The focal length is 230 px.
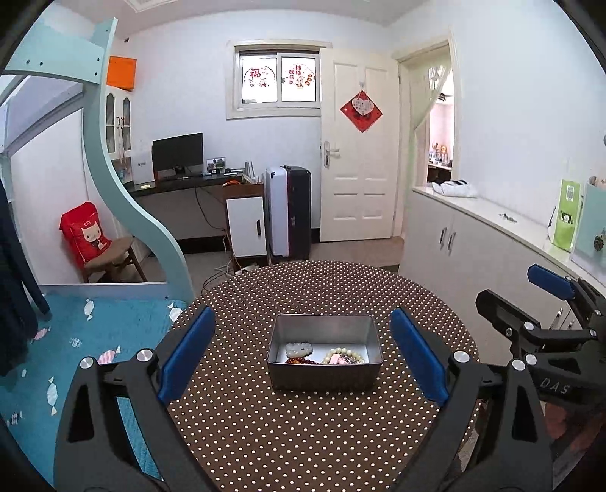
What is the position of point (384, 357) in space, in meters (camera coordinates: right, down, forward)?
(0.128, 0.180, 0.322)

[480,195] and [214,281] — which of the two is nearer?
[480,195]

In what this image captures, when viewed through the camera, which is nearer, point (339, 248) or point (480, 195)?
point (480, 195)

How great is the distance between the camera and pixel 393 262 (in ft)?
6.713

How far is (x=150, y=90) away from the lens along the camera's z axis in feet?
4.896

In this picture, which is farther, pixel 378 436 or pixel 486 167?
pixel 486 167

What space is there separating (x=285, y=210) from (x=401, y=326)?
5.788ft

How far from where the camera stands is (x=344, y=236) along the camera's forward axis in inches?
95.77

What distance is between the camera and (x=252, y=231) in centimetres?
169.0

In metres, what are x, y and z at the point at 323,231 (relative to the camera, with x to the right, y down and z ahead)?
(0.202, -0.130, 2.376)

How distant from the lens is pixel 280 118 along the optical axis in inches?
77.34

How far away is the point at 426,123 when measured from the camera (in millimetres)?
2107

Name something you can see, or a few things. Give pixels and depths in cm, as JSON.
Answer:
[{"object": "monitor", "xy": [177, 153], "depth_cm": 178.3}, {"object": "white door", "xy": [358, 151], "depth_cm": 208.6}, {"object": "rectangular silver metal tin", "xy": [323, 352], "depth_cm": 33.8}, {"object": "pale carved pendant", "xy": [299, 349], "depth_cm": 33.7}, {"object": "round table", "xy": [322, 435], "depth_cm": 21.0}]

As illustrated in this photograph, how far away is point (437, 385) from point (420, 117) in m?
2.544

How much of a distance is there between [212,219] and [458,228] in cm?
208.9

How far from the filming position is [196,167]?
191.1 cm

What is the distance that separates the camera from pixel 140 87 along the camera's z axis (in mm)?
1440

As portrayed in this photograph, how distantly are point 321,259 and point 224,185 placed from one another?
3.557ft
